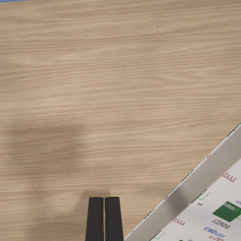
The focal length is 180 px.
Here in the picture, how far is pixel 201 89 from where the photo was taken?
0.14 m

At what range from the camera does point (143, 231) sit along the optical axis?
7.14 inches

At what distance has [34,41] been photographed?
0.380 feet

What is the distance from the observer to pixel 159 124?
0.15m

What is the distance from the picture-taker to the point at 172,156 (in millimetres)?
160

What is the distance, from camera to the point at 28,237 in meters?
0.19

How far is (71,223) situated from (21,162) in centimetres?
8.6

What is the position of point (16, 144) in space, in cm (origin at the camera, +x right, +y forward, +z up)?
(-8.4, 14.4, -2.0)

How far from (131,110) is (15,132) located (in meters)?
0.09

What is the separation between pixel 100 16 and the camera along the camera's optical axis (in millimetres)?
114

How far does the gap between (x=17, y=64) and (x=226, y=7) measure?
13.6 cm

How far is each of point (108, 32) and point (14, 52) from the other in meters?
0.06

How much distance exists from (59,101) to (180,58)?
0.292 ft

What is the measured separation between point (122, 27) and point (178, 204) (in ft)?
0.48

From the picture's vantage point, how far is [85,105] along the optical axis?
135mm

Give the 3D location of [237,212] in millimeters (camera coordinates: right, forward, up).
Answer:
(98, 158, -77)

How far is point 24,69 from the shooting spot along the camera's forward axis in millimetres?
122

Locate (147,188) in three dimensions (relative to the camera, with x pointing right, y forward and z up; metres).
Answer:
(0.025, 0.173, -0.064)
